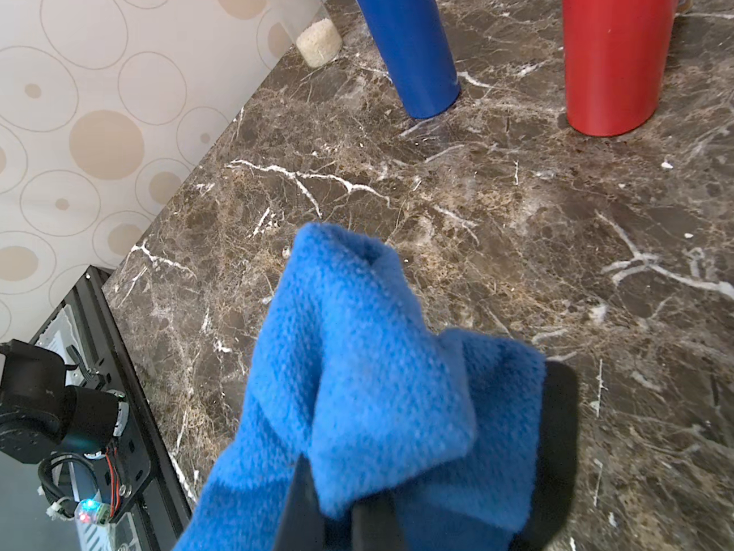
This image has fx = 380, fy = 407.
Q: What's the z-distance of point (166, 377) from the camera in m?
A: 0.45 m
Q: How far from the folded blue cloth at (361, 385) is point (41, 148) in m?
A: 0.68 m
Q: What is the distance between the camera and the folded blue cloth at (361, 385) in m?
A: 0.07 m
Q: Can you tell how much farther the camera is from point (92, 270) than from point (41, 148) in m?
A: 0.11 m
